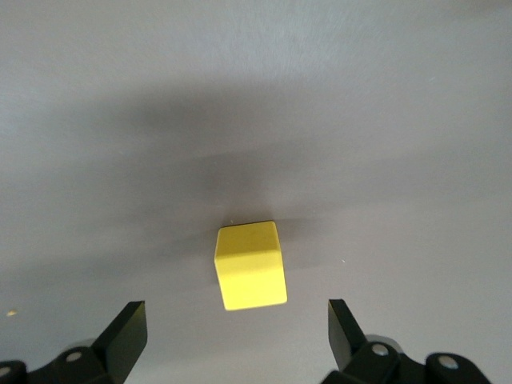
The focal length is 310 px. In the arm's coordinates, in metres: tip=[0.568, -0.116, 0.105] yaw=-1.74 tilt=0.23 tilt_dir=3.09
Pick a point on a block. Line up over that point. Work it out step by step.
Block: pixel (250, 265)
Spot straight below the gripper: (240, 217)
Offset right in the image ≈ 0.007 m
Offset up in the image ≈ -0.017 m
Image right, in the arm's axes = (cos(yaw), sin(yaw)) = (cos(-1.74), sin(-1.74)) = (-0.168, -0.986)
Image up, in the arm's axes = (-sin(yaw), cos(yaw)) = (0.986, -0.168)
Move = offset right × image right + offset up × image up = 0.007 × (-0.168, -0.986) + (-0.017) × (0.986, -0.168) = (-0.018, -0.004) m
Goal = tip + move = (0.568, -0.116) + (-0.018, -0.004) = (0.550, -0.120) m
Length of the move = √((-0.018)² + (-0.004)²) = 0.018 m
Lined up before moving (within 0.02 m)? 0.018 < 0.02, so yes
